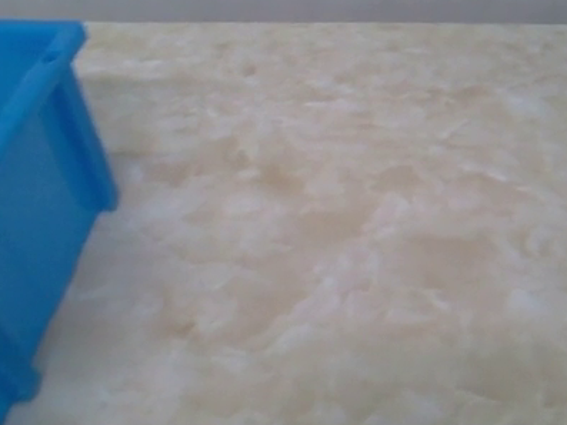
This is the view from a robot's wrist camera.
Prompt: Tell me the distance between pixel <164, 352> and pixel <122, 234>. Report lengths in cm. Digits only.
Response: 9.7

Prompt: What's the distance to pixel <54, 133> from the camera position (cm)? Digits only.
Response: 31.4

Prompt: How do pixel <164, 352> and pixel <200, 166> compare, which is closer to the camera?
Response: pixel <164, 352>

